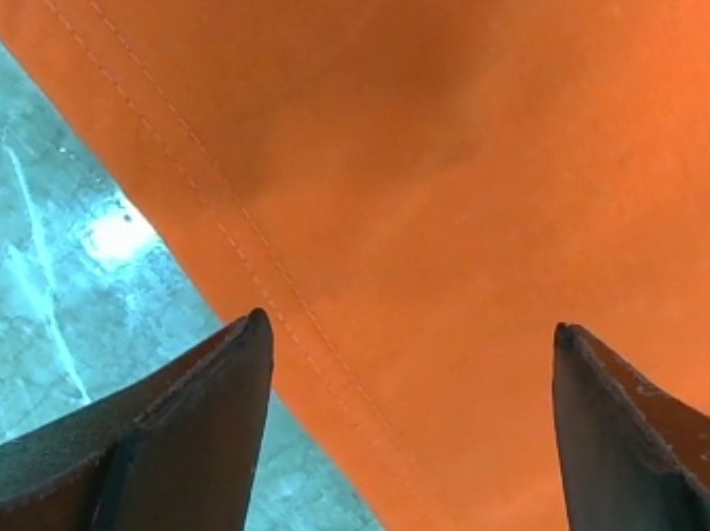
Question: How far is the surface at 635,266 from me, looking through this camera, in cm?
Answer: 21 cm

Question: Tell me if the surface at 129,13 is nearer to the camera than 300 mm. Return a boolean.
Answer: true

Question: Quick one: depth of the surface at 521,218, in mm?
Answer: 195 mm

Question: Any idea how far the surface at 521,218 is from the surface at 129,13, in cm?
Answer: 10 cm

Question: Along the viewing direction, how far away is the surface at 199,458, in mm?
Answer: 110 mm

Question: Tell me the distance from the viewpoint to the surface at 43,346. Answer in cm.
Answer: 19 cm

